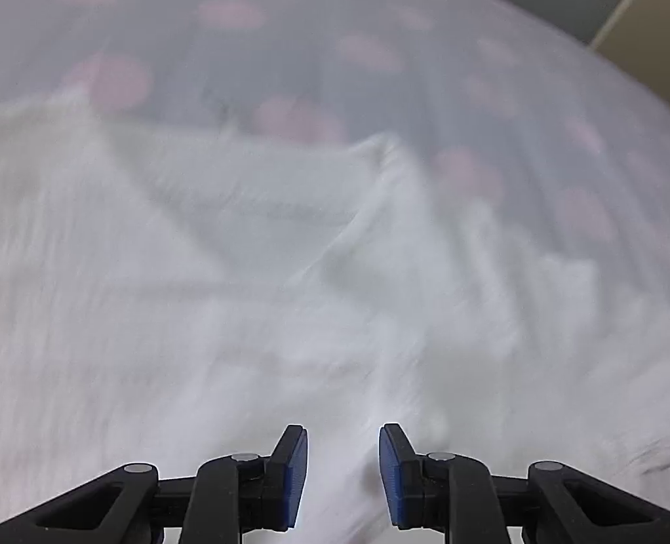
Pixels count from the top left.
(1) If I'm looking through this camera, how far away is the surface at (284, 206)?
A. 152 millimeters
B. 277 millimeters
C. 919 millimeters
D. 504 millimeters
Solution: B.
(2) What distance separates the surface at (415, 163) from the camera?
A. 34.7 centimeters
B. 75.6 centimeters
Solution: A.
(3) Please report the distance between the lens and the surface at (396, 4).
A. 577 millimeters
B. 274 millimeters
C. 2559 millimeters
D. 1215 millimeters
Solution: A.
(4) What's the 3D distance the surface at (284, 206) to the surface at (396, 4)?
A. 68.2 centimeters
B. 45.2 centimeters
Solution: B.
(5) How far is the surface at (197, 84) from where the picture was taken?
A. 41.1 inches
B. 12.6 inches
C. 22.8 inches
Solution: B.
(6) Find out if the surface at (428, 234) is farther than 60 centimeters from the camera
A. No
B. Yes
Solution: A.
